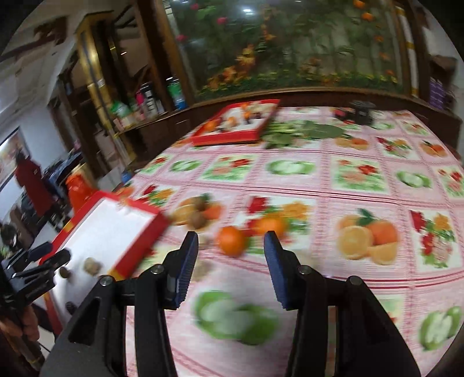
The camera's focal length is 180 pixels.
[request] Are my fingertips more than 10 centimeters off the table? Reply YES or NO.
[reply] NO
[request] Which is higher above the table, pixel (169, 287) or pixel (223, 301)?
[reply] pixel (169, 287)
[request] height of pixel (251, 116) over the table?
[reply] roughly 1.7 centimeters
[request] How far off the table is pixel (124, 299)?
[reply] roughly 11.1 centimeters
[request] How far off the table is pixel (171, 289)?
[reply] roughly 10.7 centimeters
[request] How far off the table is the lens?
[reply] roughly 17.3 centimeters
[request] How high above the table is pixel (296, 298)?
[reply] roughly 9.4 centimeters
